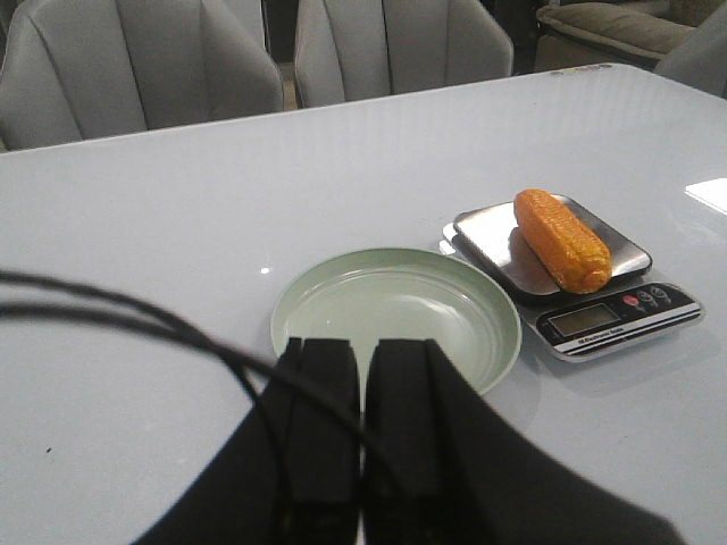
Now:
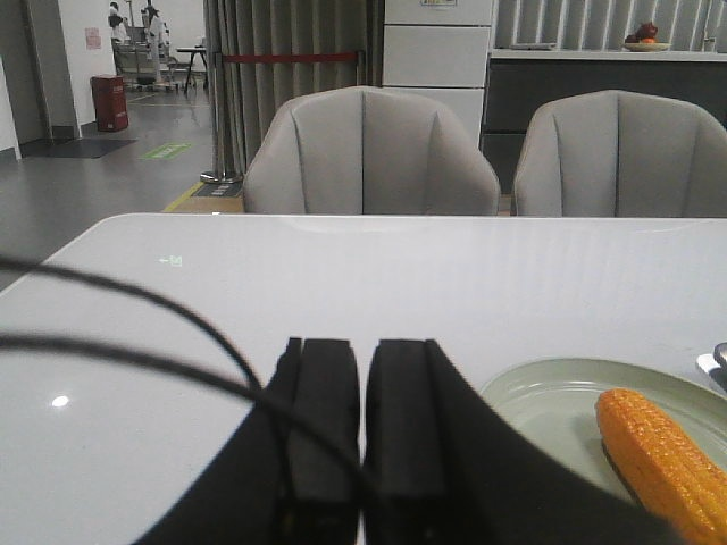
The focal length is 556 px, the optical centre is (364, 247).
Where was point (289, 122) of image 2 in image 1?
[29, 29]
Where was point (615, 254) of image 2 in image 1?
[386, 137]
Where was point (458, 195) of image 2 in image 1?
[242, 89]
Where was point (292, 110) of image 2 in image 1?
[30, 14]
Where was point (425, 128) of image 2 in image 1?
[192, 18]
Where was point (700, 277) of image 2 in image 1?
[452, 148]
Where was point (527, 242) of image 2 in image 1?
[311, 136]
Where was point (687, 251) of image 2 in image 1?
[444, 123]
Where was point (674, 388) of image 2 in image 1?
[427, 260]
